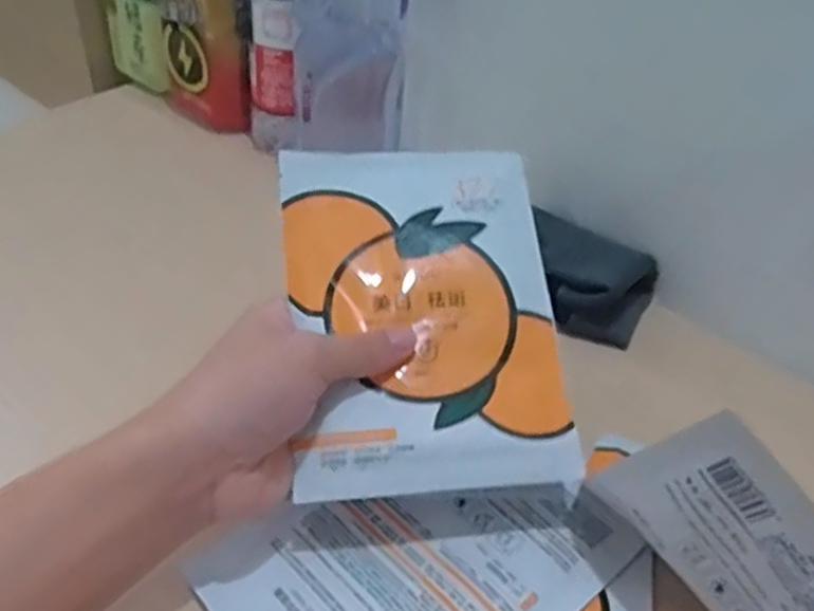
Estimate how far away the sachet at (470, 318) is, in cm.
38.5
